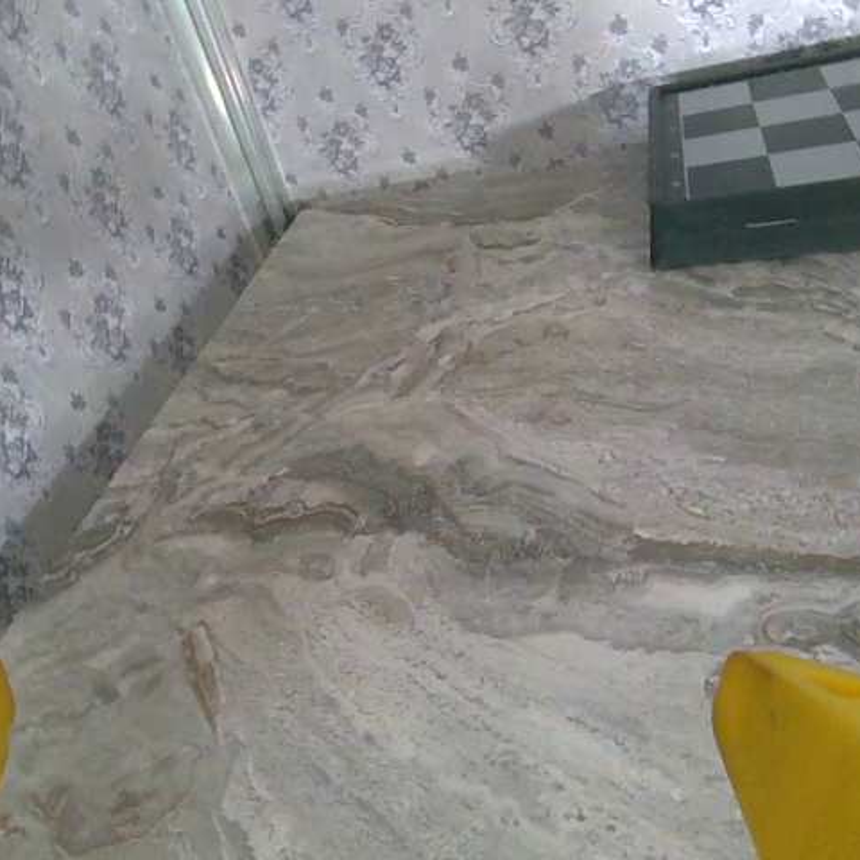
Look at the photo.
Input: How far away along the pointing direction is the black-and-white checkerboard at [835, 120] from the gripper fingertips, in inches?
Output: 13.8in
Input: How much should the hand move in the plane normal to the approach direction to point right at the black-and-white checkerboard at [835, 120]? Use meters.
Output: right by 0.261m, up by 0.061m
